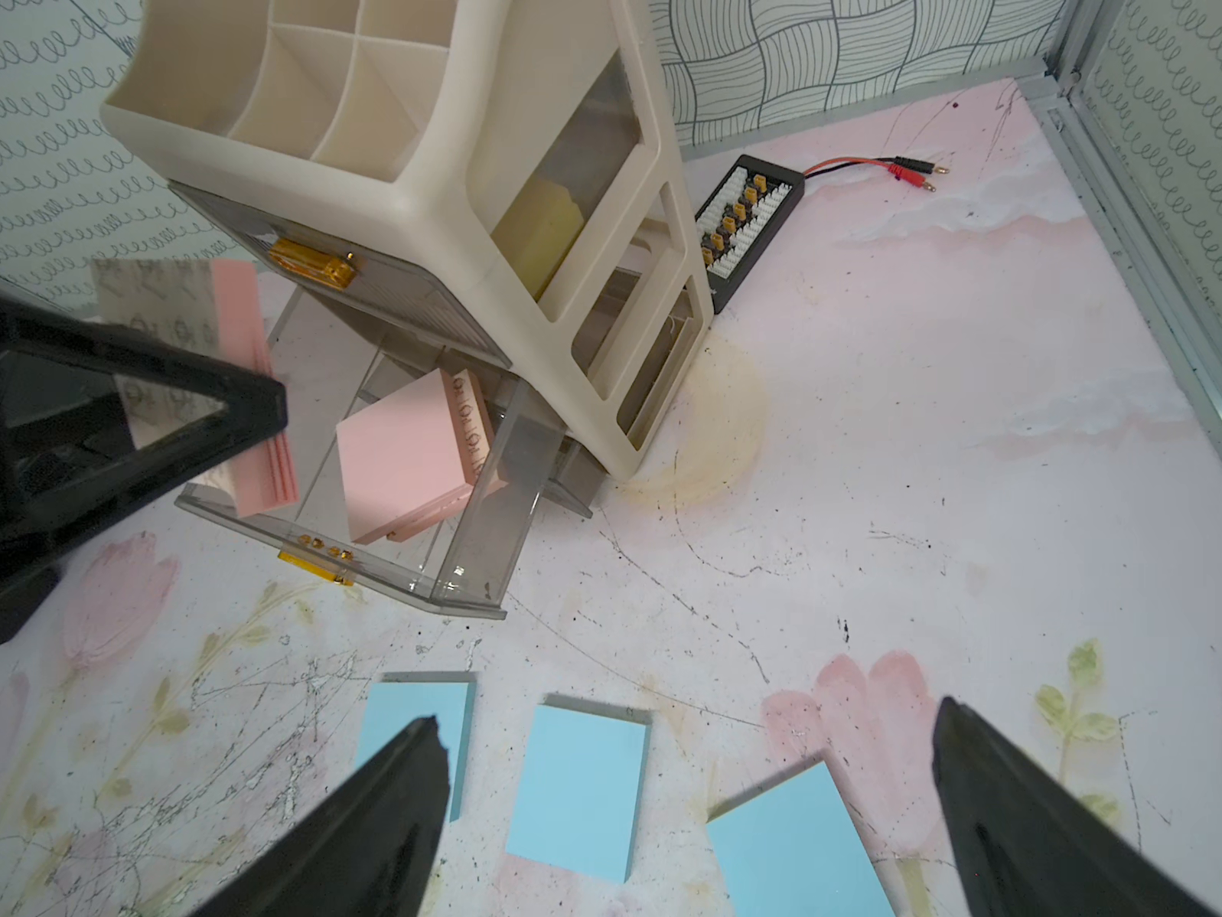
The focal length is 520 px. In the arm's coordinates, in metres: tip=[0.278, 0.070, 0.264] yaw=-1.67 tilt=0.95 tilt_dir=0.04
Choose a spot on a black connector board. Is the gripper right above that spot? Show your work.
Black connector board: pixel (756, 196)
Going straight down, the gripper lands at: (763, 735)
Offset right in the image ≈ 0.021 m
Offset up in the image ≈ 0.395 m
Image right, in the arm's axes = (cos(yaw), sin(yaw)) = (cos(-1.67), sin(-1.67)) = (-0.099, -0.995)
Image up, in the arm's axes = (-sin(yaw), cos(yaw)) = (0.995, -0.099)
Move = offset right × image right + offset up × image up = 0.021 × (-0.099, -0.995) + 0.395 × (0.995, -0.099) = (0.391, -0.060) m
Target = tip + move = (0.278, 0.070) + (0.391, -0.060) = (0.669, 0.010) m
Length of the move = √(0.391² + (-0.060)²) = 0.396 m
Lined up (within 0.02 m)? 0.396 ≥ 0.02, so no
